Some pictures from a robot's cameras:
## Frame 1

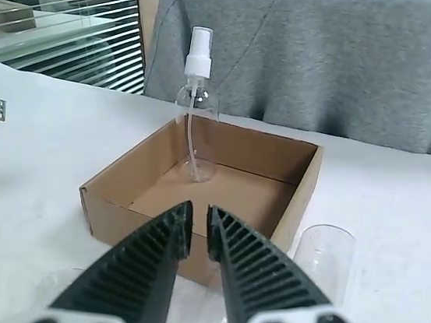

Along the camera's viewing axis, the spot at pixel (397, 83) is 407 mm out.
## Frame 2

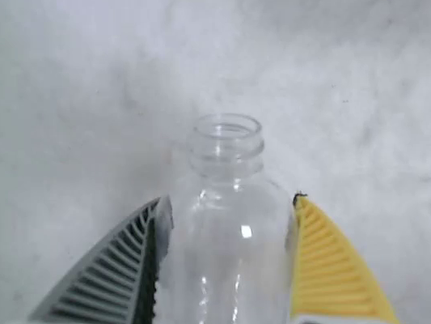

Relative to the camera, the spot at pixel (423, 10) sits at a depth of 131 mm.
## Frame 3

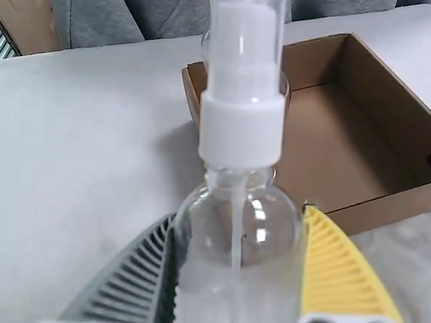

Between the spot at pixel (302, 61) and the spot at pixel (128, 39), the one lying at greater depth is the spot at pixel (128, 39).
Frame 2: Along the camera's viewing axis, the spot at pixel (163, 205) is 138 mm out.
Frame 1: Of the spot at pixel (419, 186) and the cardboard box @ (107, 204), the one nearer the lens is the cardboard box @ (107, 204).
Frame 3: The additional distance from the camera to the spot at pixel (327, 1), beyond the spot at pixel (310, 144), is 160 mm.
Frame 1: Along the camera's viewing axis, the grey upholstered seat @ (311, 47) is 422 mm out.
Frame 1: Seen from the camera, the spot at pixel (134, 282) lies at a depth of 93 mm.
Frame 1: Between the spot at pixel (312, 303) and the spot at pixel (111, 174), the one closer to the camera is the spot at pixel (312, 303).
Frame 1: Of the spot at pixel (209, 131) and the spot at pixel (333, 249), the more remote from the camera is the spot at pixel (209, 131).
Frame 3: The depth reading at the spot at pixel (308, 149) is 300 mm.
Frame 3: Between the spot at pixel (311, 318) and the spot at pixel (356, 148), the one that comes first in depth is the spot at pixel (311, 318).
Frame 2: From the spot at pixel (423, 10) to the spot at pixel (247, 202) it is 95 mm.
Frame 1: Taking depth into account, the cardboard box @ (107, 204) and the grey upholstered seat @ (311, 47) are 303 mm apart.
